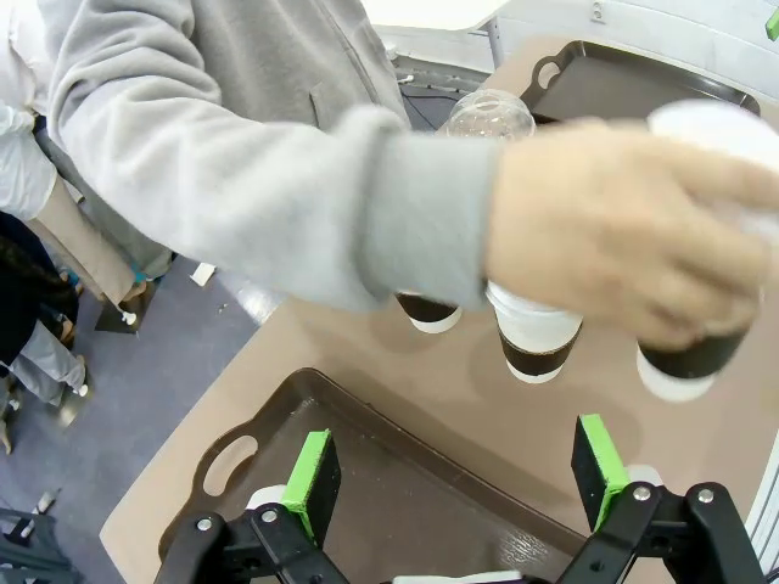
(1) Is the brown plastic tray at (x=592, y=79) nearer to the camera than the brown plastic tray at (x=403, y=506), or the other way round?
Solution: The brown plastic tray at (x=403, y=506)
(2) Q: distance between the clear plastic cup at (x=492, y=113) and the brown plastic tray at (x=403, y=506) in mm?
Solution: 390 millimeters
